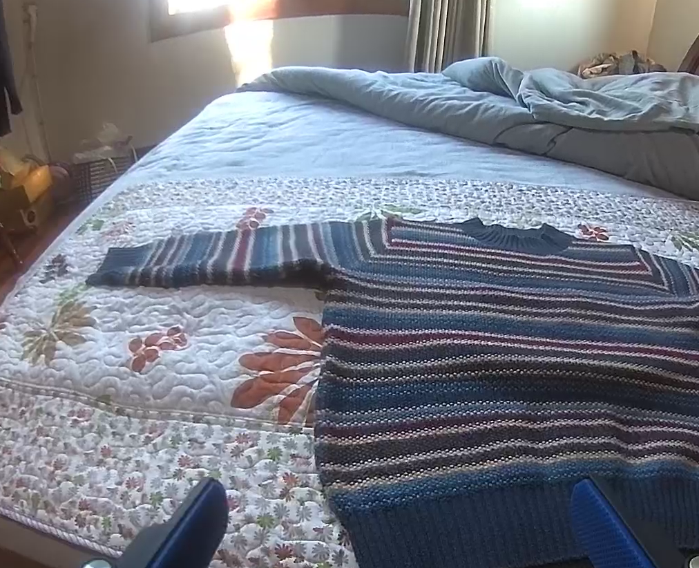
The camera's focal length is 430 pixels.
Let me check the distance from pixel (71,261) to pixel (389,515).
[A] 32 centimeters
[B] 70 centimeters
[B]
Is the camera more than 50 centimeters away from pixel (71,261)?
[A] Yes
[B] No
[A]
how far pixel (446,56) from pixel (674,455)
[A] 352 centimeters
[B] 107 centimeters
[C] 194 centimeters
[C]
From where the camera stands, is pixel (184,41) or pixel (674,455) closer?
[A] pixel (184,41)
[B] pixel (674,455)
[B]
What's the depth to pixel (576,43)?
[A] 171 centimeters
[B] 597 centimeters
[C] 320 centimeters
[A]
How far does pixel (446,56) lie from the point of view of this shot?
[A] 274 centimeters
[B] 114 centimeters
[C] 177 centimeters
[D] 424 centimeters
[C]
